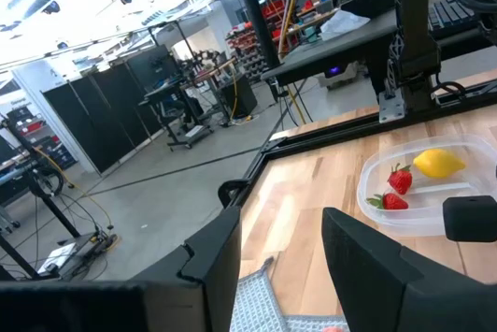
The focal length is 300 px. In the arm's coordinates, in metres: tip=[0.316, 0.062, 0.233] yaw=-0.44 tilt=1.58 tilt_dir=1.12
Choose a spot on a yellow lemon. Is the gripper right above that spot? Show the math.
Yellow lemon: pixel (439, 162)
Spot straight below the gripper: below the image
Gap right in the image ≈ 0.204 m
Gap up in the image ≈ 0.316 m
Image right, in the arm's axes = (cos(yaw), sin(yaw)) = (cos(-0.44), sin(-0.44)) = (0.905, -0.426)
Image up, in the arm's axes = (-sin(yaw), cos(yaw)) = (0.426, 0.905)
Move = gap right × image right + gap up × image up = 0.204 × (0.905, -0.426) + 0.316 × (0.426, 0.905) = (0.319, 0.199) m
New position = tip + move = (0.316, 0.062) + (0.319, 0.199) = (0.635, 0.261) m
Length of the move = √(0.319² + 0.199²) = 0.376 m
Lined up (within 0.02 m)? 0.376 ≥ 0.02, so no
